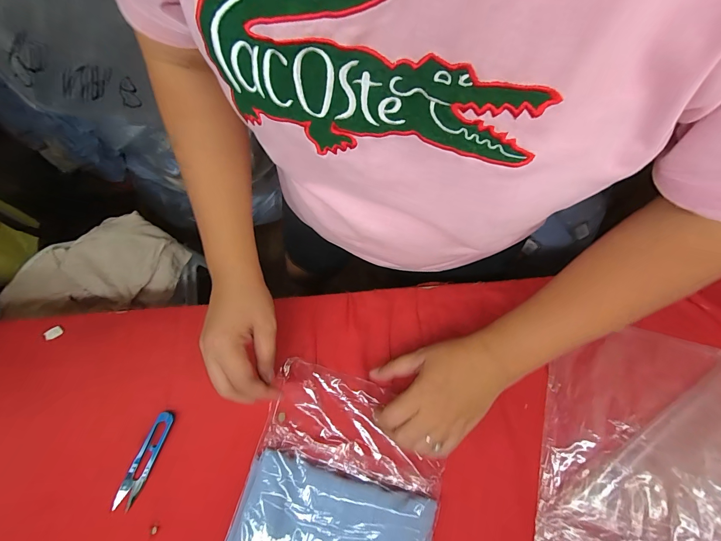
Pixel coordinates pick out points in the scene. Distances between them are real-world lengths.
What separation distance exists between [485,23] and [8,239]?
40.92 inches

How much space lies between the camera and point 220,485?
1.255 feet

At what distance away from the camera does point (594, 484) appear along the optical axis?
0.383 metres

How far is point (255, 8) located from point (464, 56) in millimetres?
113

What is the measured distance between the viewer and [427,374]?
1.149 feet

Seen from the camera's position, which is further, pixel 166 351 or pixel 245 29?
pixel 166 351

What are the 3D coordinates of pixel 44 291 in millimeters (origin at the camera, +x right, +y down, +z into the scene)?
(-619, 41, 663)

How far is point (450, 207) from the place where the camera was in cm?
24.6

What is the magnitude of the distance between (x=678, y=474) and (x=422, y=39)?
528 millimetres

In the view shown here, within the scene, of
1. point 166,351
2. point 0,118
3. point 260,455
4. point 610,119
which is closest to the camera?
point 610,119

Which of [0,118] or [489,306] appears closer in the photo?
[489,306]

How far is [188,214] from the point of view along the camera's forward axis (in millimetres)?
1225

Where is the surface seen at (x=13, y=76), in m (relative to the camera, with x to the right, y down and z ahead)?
(-0.589, -0.330, 0.575)

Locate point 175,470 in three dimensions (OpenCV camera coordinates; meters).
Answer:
(-0.216, 0.234, 0.396)

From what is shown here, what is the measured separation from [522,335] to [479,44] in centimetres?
25.9

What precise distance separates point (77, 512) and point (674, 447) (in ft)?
2.207

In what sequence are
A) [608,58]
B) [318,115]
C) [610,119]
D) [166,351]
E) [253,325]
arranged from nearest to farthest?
[608,58] < [610,119] < [318,115] < [253,325] < [166,351]

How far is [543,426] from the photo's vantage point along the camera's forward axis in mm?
410

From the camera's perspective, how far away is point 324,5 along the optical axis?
0.542 ft

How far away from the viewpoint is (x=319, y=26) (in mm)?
173

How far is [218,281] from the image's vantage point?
36.8 cm

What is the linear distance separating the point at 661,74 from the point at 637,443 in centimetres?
42.3

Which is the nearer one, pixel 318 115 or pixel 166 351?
pixel 318 115
